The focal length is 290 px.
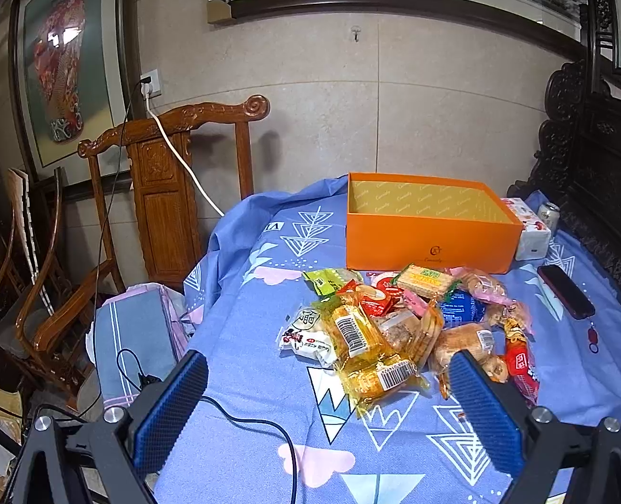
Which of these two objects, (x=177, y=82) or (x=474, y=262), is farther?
(x=177, y=82)

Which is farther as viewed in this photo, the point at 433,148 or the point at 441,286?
the point at 433,148

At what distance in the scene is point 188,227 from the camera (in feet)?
2.481

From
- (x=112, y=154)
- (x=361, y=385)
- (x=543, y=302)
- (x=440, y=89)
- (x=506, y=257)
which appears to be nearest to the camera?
(x=361, y=385)

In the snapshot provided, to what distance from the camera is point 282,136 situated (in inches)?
29.89

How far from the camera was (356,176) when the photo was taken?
2.129ft

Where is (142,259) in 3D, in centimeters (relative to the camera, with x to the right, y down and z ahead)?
(-70.7, 2.2, 109.5)

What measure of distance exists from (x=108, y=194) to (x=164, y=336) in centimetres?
66.9

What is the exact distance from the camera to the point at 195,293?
2.420ft

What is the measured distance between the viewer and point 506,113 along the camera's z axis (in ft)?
1.974

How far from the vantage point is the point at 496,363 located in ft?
0.964

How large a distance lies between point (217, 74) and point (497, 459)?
0.887 metres

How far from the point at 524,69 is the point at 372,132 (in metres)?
0.490

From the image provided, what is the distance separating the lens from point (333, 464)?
0.254m

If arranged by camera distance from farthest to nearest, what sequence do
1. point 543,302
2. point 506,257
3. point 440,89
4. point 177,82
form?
point 177,82
point 440,89
point 506,257
point 543,302

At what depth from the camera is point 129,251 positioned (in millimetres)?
1083

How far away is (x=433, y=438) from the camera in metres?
0.264

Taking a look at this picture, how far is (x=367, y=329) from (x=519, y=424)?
11.23 inches

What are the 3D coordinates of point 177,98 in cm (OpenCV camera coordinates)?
(-39.7, -45.8, 72.3)

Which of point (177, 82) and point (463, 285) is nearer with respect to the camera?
point (463, 285)

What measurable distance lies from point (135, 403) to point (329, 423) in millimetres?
288

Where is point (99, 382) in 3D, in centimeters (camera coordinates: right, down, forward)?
(-53.4, 31.0, 54.0)

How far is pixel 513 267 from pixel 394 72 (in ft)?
1.770
